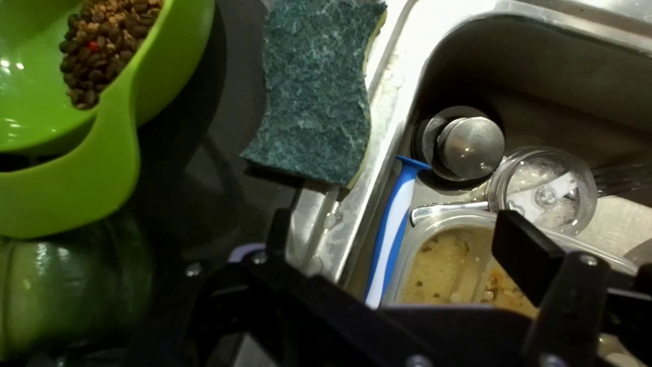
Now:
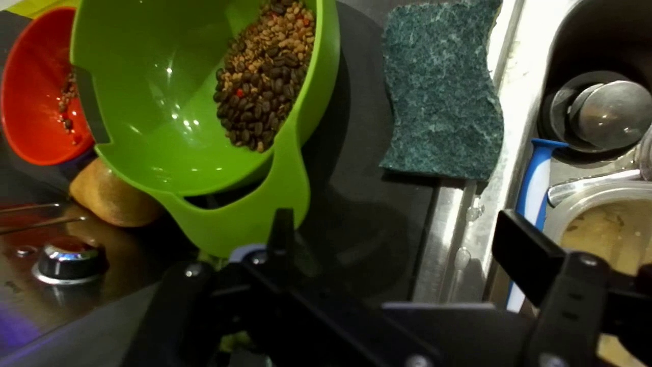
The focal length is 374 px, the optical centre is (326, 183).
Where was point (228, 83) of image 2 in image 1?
[81, 32]
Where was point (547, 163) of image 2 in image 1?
[411, 182]
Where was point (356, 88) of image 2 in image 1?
[233, 69]
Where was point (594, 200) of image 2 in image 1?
[446, 223]
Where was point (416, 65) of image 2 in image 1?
[295, 55]
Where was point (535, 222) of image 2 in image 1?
[394, 239]
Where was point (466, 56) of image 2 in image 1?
[344, 56]
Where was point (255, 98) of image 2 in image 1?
[110, 56]
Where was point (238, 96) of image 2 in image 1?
[90, 50]
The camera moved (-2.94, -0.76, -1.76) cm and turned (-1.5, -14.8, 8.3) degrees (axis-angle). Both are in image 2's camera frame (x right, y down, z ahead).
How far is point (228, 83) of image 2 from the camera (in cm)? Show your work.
Match in image 1: (81, 32)
Lens distortion: small
With the camera's turn undone = (81, 32) rotated by (1.5, 14.8, -8.3) degrees = (183, 67)
Shift in x = 183 - 228 = -45 px
Pixels from centre = 183 - 326 = -143 px
Depth = (focal length × move right - pixels from centre × move ahead) / shift = (374 × (-2.94) - (-143) × (-1.76)) / (-45) = (-1099.56 - 251.68) / (-45) = -1351.24 / (-45) = 30.0 cm
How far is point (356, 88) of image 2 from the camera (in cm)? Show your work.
Match in image 1: (233, 69)
Lens distortion: small
With the camera's turn undone = (233, 69) rotated by (1.5, 14.8, -8.3) degrees = (315, 70)
Shift in x = 315 - 356 = -41 px
Pixels from centre = 315 - 326 = -11 px
Depth = (focal length × move right - pixels from centre × move ahead) / shift = (374 × (-2.94) - (-11) × (-1.76)) / (-41) = (-1099.56 - 19.36) / (-41) = -1118.92 / (-41) = 27.3 cm
